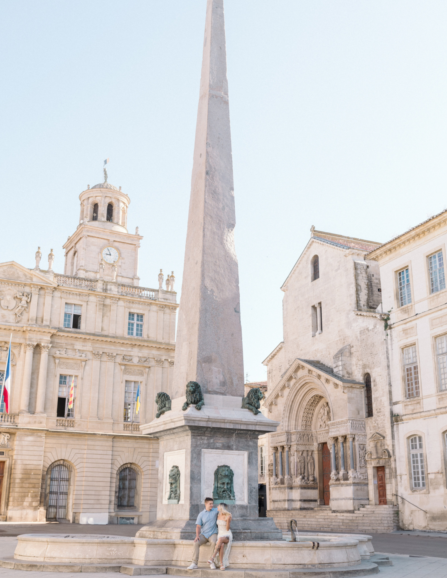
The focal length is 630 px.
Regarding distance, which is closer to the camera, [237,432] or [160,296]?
[237,432]

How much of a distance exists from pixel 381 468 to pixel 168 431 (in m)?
18.1

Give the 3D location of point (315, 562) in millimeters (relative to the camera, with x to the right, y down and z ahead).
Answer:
(1245, 3724, 8537)

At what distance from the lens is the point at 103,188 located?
44.7m

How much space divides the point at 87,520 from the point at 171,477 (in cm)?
2574

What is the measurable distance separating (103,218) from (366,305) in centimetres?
2203

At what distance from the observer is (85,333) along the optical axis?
35.9 meters

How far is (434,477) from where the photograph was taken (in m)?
22.5

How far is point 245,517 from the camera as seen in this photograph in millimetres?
9547

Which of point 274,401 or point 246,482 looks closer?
point 246,482

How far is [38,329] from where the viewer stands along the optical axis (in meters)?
34.1

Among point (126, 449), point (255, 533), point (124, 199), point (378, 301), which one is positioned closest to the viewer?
point (255, 533)

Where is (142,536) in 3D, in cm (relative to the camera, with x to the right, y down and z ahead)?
(-127, 388, 981)

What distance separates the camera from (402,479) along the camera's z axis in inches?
955

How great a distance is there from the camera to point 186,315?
10838 millimetres

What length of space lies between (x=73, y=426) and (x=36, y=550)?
2554cm

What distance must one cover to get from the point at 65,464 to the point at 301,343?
14.4 meters

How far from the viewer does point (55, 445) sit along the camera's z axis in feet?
110

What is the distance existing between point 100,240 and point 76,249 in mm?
2362

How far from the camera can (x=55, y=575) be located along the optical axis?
8.43 metres

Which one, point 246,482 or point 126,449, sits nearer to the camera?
point 246,482

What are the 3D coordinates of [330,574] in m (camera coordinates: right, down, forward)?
(1.43, 3.82, 8.38)

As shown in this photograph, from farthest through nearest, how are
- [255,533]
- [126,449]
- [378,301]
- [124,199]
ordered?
[124,199] > [126,449] > [378,301] > [255,533]
